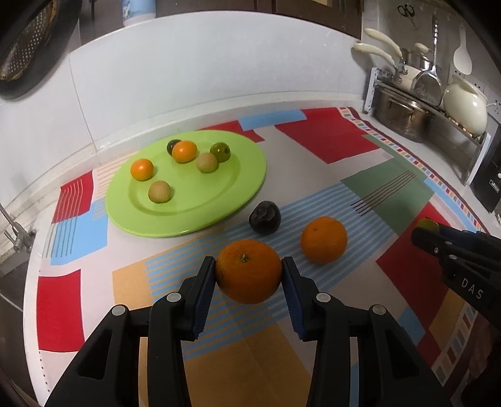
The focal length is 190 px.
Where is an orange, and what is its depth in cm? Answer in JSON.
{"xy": [247, 266], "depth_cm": 9.7}
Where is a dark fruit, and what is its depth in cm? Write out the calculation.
Position in the image: (265, 219)
Opposite edges: (257, 232), (275, 204)
Size in the image = √((275 - 257)² + (232 - 204)²) = 33 px
Real size ≈ 3.0 cm
Distance from the camera = focal length · real size / size in the image = 190 · 3.0 / 33 = 17.3 cm
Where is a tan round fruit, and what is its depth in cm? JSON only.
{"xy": [159, 193], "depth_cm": 19.7}
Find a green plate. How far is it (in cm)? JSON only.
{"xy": [202, 199], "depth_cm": 21.1}
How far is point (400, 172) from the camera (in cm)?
25.5
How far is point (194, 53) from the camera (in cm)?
23.1
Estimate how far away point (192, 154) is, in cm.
25.6
